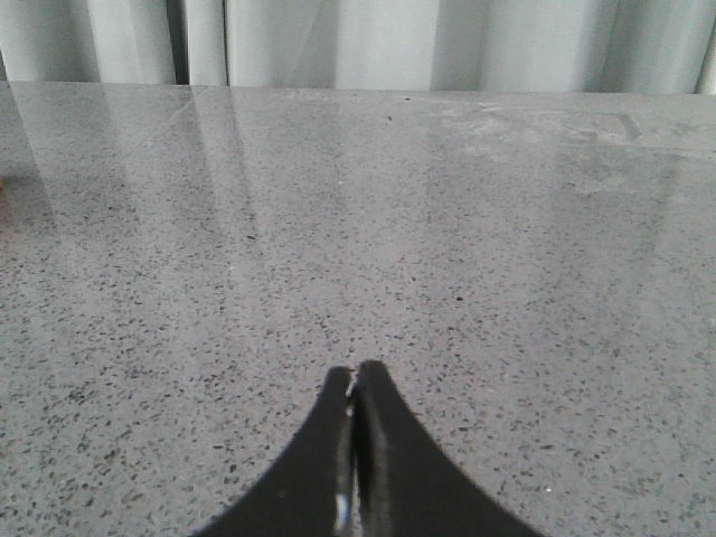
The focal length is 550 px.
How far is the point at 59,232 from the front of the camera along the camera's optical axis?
0.325m

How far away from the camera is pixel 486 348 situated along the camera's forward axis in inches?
9.37

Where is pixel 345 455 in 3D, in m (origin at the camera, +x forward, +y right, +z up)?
(0.080, -0.001, -0.029)

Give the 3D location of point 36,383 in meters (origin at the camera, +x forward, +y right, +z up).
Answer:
(0.217, -0.124, -0.050)

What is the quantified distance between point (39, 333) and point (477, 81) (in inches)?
20.93

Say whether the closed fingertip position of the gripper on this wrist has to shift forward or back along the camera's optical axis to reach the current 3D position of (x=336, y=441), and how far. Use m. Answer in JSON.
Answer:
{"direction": "back", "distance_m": 0.034}

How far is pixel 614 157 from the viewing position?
447 mm

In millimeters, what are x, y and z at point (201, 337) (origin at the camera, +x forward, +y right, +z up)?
(242, -67, -36)

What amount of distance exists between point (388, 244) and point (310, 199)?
0.079 m

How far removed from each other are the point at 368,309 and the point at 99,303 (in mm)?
128

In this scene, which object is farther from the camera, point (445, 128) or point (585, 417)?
point (445, 128)

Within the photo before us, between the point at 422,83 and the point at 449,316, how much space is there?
435 millimetres

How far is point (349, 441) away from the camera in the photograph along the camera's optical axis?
0.085 meters

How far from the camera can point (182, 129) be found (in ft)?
1.633

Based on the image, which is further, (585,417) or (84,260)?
(84,260)

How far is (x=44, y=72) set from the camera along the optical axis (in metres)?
0.644

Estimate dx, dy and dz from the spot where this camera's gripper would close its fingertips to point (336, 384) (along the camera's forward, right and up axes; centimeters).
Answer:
(-1.5, -0.6, 0.8)

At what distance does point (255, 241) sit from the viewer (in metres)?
0.319

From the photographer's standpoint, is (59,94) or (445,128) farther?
(59,94)

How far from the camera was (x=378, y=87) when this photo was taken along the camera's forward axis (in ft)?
2.092

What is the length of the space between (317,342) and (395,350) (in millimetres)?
34

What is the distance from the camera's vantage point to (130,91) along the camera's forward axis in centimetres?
60.6

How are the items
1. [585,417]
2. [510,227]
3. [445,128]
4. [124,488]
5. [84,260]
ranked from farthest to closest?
[445,128] → [510,227] → [84,260] → [585,417] → [124,488]

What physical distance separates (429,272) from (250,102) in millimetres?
364

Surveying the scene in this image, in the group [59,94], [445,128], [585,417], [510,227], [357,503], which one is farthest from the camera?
[59,94]

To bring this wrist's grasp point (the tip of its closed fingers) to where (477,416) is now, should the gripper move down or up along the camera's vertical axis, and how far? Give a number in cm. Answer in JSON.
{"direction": "down", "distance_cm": 2.8}

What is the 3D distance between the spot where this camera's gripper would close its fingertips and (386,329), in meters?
0.133
